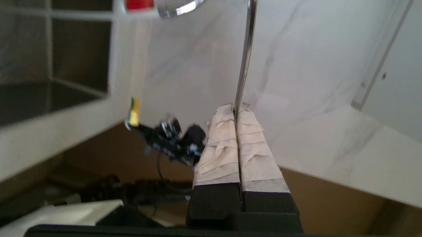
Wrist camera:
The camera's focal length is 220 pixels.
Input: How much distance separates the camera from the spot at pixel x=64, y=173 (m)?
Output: Roughly 1.605 metres.
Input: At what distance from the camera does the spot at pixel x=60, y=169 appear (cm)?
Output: Approximately 163.3 centimetres.
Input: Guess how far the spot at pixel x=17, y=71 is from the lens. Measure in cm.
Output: 62.7 centimetres or so.
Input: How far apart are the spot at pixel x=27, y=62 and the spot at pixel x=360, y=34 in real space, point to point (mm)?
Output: approx 1016 millimetres
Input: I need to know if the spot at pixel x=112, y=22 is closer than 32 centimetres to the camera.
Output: No
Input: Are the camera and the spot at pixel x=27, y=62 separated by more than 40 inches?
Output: No
